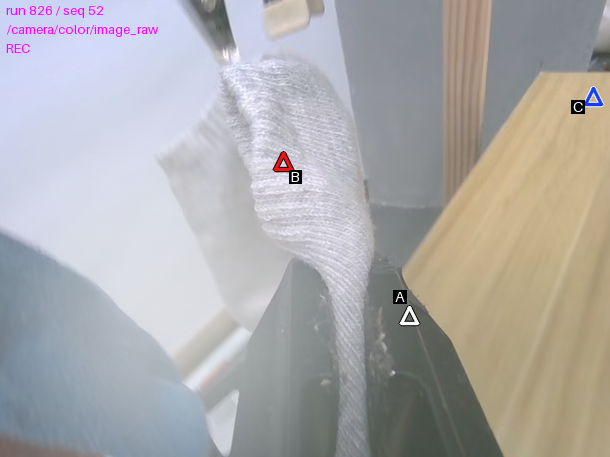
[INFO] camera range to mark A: 2.6 inches
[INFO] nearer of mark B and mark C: Mark B
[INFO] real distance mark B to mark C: 17.0 inches
